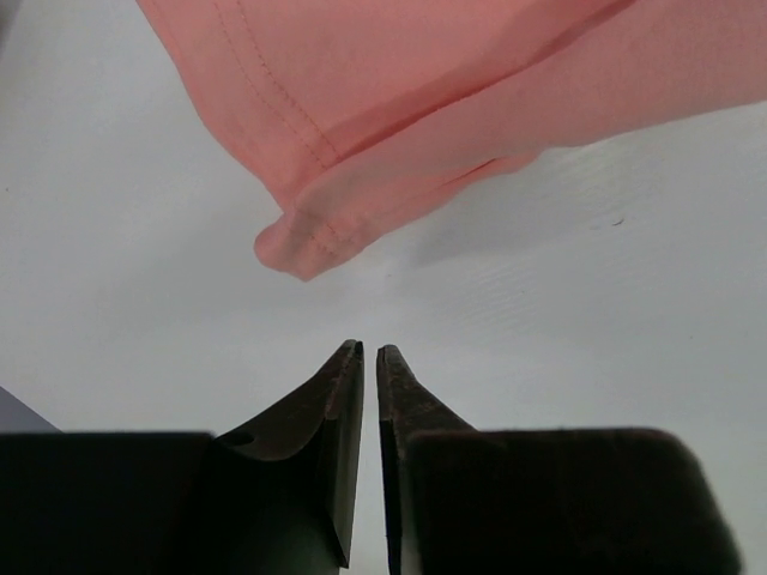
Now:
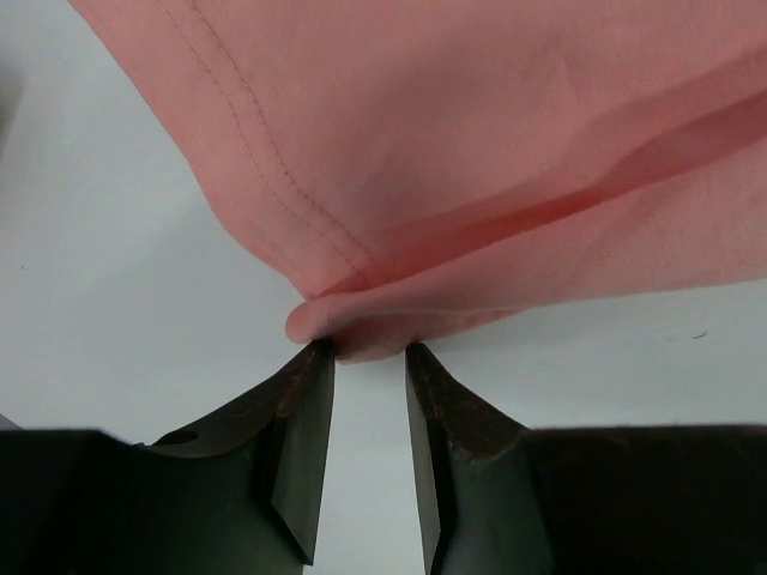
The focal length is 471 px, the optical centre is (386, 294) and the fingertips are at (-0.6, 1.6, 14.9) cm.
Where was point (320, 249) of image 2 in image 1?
[293, 147]
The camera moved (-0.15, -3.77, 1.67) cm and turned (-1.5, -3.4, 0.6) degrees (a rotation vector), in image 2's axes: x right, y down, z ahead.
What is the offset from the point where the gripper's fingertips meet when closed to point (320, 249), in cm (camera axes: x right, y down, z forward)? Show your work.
Same point in image 1: (293, 147)
Lens distortion: small
Without the rotation = (293, 147) rotated by (1.5, 3.4, -0.6) degrees = (319, 136)
Shift in y = 136 - 249 = -113 px
Pixels from centre = 136 - 294 = -158 px
Depth = (focal length × move down - pixels from centre × move ahead) / shift = (471 × (-3.77) - (-158) × 1.67) / (-113) = (-1775.67 - (-263.86)) / (-113) = -1511.81 / (-113) = 13.4 cm
Right of the camera = (x - centre x) × depth / focal length = (320 - 386) × 13.4 / 471 = -1.9 cm
Down from the camera = (y - centre y) × depth / focal length = (249 - 294) × 13.4 / 471 = -1.3 cm
From the fingertips = (right, down, depth) - fingertips = (-1.9, -1.3, 13.4) - (-0.6, 1.6, 14.9) = (-1.3, -2.9, -1.5) cm
If I closed now, would that point be between the fingertips? no
